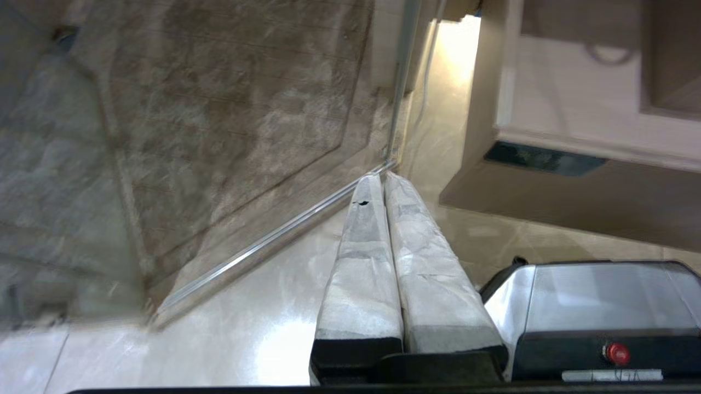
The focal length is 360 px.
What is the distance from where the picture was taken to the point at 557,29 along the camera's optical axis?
0.510 m

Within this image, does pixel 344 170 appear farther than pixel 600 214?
Yes

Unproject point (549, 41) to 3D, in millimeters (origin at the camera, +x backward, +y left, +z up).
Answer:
(-507, -284, 226)

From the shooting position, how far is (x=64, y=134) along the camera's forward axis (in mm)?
559

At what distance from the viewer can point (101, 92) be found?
2.413ft

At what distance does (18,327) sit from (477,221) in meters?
0.673

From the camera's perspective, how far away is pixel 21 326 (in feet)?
1.230

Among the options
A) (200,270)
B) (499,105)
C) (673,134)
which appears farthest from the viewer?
(200,270)

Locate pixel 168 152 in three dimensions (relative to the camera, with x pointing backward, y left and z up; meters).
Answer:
(-0.695, 0.353, 0.091)

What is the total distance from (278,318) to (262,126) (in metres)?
0.372

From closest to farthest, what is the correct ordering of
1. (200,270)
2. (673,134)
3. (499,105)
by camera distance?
1. (499,105)
2. (673,134)
3. (200,270)

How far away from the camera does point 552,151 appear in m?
0.288

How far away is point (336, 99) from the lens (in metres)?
0.740

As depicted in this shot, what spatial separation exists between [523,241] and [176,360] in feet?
2.142

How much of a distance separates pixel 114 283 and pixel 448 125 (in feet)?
2.149

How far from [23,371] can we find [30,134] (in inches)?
15.84

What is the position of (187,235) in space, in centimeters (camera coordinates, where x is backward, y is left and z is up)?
(-64.6, 29.4, -6.4)

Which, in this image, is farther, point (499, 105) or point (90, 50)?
point (90, 50)

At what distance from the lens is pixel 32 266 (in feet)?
1.365

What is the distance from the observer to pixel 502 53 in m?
0.358

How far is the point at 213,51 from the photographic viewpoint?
2.531ft

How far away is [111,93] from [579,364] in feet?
3.036
